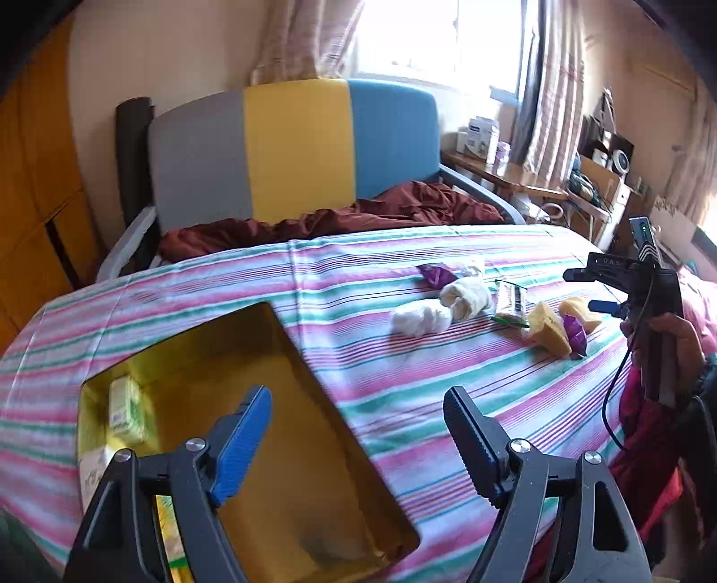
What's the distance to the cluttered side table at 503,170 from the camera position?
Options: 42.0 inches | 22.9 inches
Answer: 42.0 inches
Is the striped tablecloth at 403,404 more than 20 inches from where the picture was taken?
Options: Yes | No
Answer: No
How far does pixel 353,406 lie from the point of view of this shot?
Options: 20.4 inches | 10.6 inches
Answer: 10.6 inches
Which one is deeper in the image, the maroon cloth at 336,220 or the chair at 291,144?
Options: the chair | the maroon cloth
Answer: the chair
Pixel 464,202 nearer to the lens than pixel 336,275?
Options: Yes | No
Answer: No
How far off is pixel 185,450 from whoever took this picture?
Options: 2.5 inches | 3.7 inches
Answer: 2.5 inches
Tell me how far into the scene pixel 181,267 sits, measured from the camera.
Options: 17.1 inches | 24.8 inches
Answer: 17.1 inches
